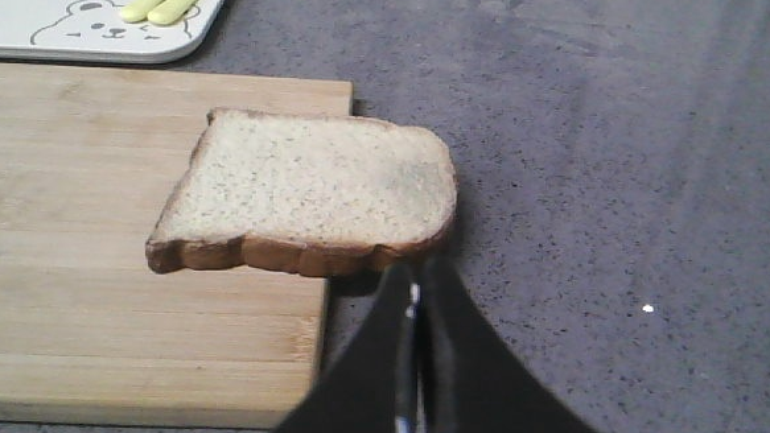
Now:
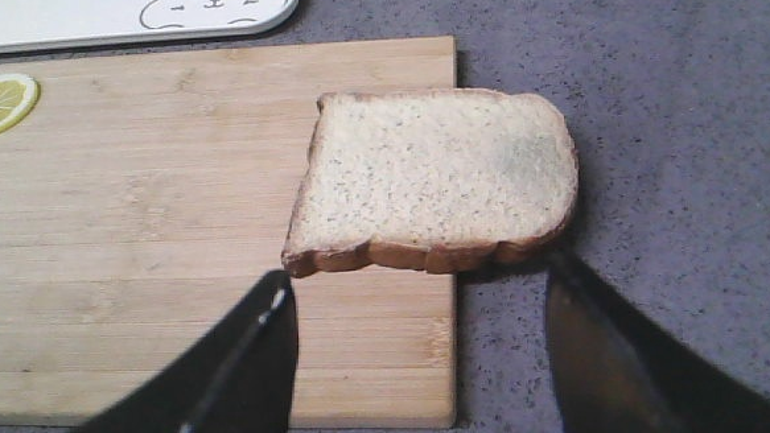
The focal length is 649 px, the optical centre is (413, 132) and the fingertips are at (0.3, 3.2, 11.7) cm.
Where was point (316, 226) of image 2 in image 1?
[188, 219]
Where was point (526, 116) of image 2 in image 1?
[413, 145]
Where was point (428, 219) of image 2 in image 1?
[308, 221]
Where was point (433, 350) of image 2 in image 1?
[298, 346]
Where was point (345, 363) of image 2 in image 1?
[201, 355]
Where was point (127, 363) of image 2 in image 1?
out of view
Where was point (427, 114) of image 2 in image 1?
[318, 134]
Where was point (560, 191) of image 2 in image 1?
[439, 207]
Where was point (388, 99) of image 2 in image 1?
[281, 118]
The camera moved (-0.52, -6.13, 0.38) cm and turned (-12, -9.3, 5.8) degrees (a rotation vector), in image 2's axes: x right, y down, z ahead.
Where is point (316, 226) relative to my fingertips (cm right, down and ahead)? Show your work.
In image 1: (188, 219)
Lens distortion: small
Without the rotation = (188, 219) rotated by (12, 9.3, -5.8) degrees = (305, 98)
Shift in y = 98 - 226 = -128 px
Pixels from centre = 98 - 132 = -34 px
Depth = (focal length * move down - pixels from centre * move ahead) / shift = (649 * (-6.13) - (-34) * 0.38) / (-128) = (-3978.37 - (-12.92)) / (-128) = -3965.45 / (-128) = 31.0 cm
Right of the camera = (x - centre x) * depth / focal length = (316 - 413) * 31.0 / 649 = -4.6 cm
Down from the camera = (y - centre y) * depth / focal length = (226 - 132) * 31.0 / 649 = 4.5 cm
From the fingertips = (right, down, depth) - fingertips = (-4.6, 4.5, 31.0) - (0.3, 3.2, 11.7) = (-4.9, 1.3, 19.3) cm
Would closing now pinch that exact spot? no
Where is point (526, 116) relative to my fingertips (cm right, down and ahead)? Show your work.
In image 1: (413, 145)
Lens distortion: small
Without the rotation = (413, 145) rotated by (12, 9.3, -5.8) degrees = (515, 1)
Shift in y = 1 - 116 = -115 px
Pixels from centre = 1 - 132 = -131 px
Depth = (focal length * move down - pixels from centre * move ahead) / shift = (649 * (-6.13) - (-131) * 0.38) / (-115) = (-3978.37 - (-49.78)) / (-115) = -3928.59 / (-115) = 34.2 cm
Right of the camera = (x - centre x) * depth / focal length = (526 - 413) * 34.2 / 649 = 6.0 cm
Down from the camera = (y - centre y) * depth / focal length = (116 - 132) * 34.2 / 649 = -0.8 cm
From the fingertips = (right, down, depth) - fingertips = (6.0, -0.8, 34.2) - (0.3, 3.2, 11.7) = (5.7, -4.0, 22.5) cm
Would closing now pinch that exact spot? no
